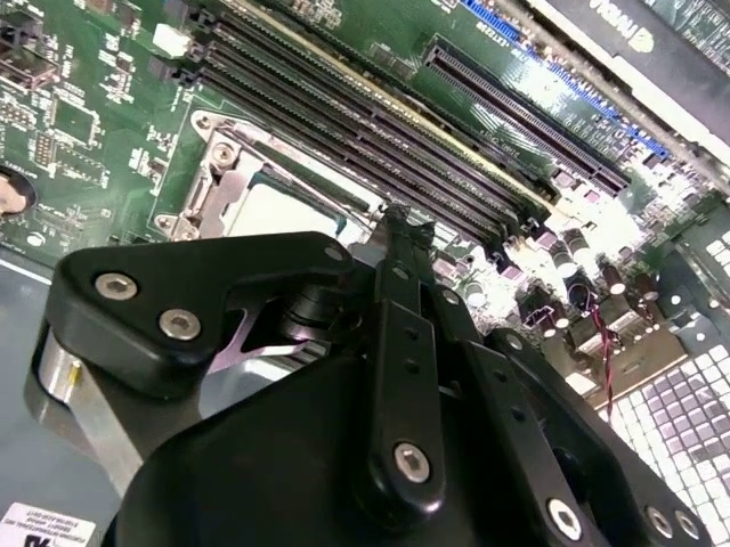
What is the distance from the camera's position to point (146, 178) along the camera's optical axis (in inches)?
7.55

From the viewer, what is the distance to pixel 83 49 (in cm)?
16.0

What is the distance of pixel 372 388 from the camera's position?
0.242 feet

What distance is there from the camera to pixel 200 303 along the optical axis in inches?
3.06

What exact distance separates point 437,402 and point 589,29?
2.92 inches

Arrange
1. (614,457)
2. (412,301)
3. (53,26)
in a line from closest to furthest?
(614,457) < (412,301) < (53,26)

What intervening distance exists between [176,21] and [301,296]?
0.320 ft

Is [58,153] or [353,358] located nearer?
[353,358]

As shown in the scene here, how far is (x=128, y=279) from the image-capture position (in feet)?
0.245

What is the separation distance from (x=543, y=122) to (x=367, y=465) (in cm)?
13.4

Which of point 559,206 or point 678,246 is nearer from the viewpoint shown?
point 559,206

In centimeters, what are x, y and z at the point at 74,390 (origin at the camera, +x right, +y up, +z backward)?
(-4.8, -2.0, -7.4)

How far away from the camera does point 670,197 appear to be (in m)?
0.178

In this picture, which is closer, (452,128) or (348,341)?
(348,341)

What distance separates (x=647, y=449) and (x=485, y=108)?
15.0cm

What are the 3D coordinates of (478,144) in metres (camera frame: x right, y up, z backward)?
(0.043, 0.047, -0.167)

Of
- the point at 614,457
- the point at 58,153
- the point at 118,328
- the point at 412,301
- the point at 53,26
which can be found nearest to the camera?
the point at 118,328

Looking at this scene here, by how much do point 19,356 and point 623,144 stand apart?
26.4 cm

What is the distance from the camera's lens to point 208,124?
0.569 ft

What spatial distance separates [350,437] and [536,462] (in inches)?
1.19

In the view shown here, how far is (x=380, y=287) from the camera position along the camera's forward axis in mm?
107

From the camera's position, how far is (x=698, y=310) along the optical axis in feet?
0.605

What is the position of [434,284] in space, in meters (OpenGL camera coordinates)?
(0.020, -0.004, -0.127)
